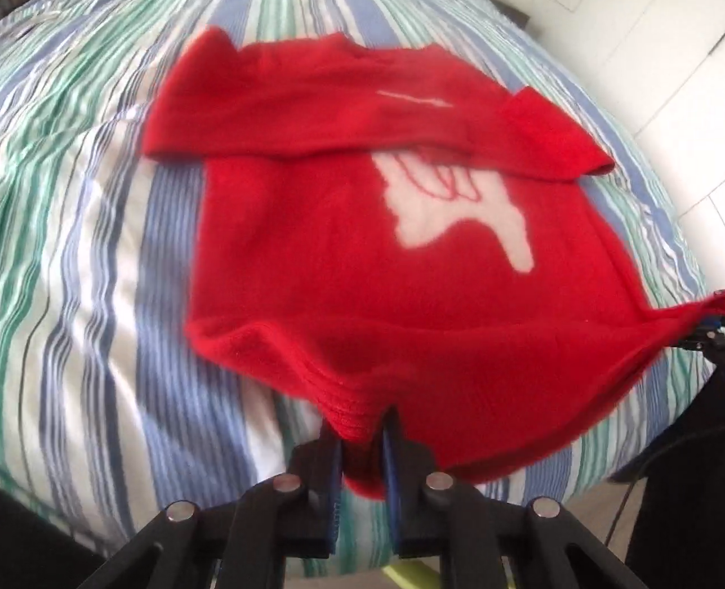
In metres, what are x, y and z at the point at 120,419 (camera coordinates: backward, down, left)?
(-0.118, 0.052, 0.107)

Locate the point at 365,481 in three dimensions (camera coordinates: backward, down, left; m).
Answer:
(-0.103, 0.061, -0.001)

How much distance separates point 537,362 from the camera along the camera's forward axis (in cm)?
16.2

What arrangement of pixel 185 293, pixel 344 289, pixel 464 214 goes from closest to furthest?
1. pixel 185 293
2. pixel 344 289
3. pixel 464 214

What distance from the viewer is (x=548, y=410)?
158 millimetres

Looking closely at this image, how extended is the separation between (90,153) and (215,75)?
107 mm

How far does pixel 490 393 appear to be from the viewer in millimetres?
153

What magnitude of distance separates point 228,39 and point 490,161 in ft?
0.779

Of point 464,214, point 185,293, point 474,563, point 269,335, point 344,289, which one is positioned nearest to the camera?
point 474,563

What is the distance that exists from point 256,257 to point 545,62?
731 millimetres

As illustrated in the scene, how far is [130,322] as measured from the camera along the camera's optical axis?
0.141 metres

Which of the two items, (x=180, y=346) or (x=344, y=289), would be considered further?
(x=344, y=289)

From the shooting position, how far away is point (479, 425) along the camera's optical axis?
148 mm

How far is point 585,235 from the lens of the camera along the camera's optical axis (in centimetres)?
26.8

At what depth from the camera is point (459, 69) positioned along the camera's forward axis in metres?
0.346

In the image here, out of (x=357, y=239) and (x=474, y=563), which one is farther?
(x=357, y=239)

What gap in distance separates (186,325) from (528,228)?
24.1cm

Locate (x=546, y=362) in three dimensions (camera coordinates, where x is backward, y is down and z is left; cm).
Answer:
(-16.2, 3.4, -9.7)

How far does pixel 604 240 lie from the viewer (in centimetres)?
27.2

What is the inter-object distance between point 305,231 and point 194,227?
63 mm

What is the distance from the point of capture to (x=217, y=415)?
13.4 centimetres

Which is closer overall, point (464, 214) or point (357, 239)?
point (357, 239)

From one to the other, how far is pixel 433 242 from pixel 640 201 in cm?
42.4
